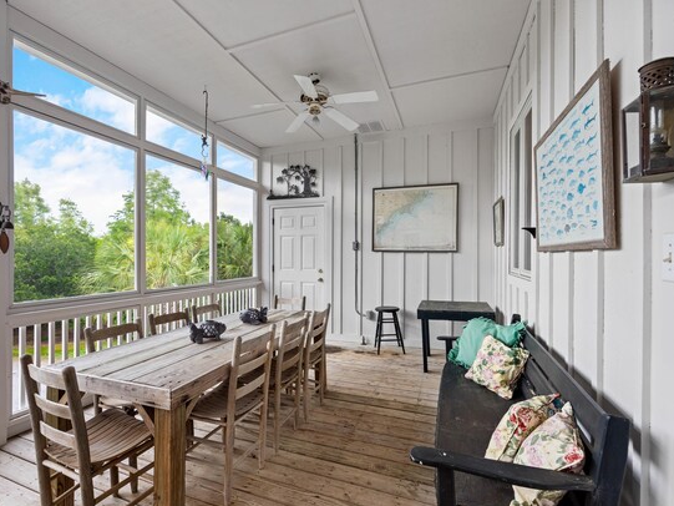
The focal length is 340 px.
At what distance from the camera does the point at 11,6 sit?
2349 millimetres

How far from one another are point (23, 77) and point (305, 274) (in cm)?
392

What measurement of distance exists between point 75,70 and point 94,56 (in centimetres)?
22

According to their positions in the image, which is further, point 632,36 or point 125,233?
point 125,233

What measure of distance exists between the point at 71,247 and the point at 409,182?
411cm

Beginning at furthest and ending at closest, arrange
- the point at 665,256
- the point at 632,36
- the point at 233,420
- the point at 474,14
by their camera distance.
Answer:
1. the point at 474,14
2. the point at 233,420
3. the point at 632,36
4. the point at 665,256

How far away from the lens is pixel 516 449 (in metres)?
1.43

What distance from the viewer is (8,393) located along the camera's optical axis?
229 cm

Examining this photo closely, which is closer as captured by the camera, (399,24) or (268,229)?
(399,24)

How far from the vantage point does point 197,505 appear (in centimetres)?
177

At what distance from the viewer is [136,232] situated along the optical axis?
11.2ft

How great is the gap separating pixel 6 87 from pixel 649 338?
378 centimetres

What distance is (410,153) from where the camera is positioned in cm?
493

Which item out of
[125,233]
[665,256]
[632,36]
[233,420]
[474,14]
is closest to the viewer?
[665,256]

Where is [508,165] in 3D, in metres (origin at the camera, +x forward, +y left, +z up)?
(3.48, -1.68, 0.87)

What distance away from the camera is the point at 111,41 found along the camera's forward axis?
110 inches

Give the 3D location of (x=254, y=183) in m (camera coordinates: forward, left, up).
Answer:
(5.46, 1.36, 1.13)

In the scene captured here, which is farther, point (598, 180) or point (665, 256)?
point (598, 180)

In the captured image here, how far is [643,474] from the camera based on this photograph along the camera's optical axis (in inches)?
43.4

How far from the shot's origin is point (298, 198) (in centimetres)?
543

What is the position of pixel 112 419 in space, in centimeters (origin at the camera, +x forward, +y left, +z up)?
(172, 120, -89)

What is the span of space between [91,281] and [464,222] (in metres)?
4.42

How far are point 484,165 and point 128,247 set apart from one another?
4.44 meters
